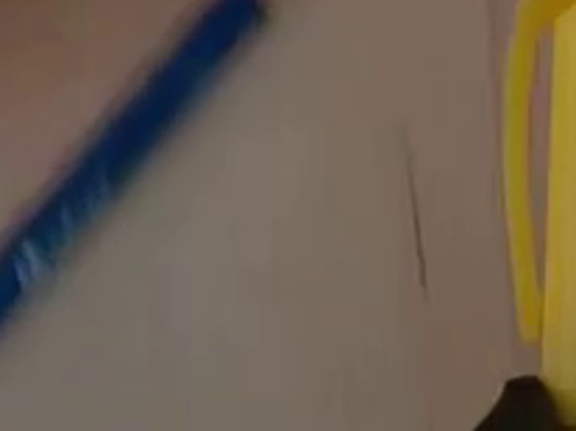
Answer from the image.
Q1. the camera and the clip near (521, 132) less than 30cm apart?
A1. yes

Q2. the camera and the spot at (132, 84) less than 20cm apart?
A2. yes

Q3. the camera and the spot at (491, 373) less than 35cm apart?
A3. yes

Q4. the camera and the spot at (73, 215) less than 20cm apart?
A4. yes

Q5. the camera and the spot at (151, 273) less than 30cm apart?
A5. yes

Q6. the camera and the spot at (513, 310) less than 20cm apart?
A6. yes

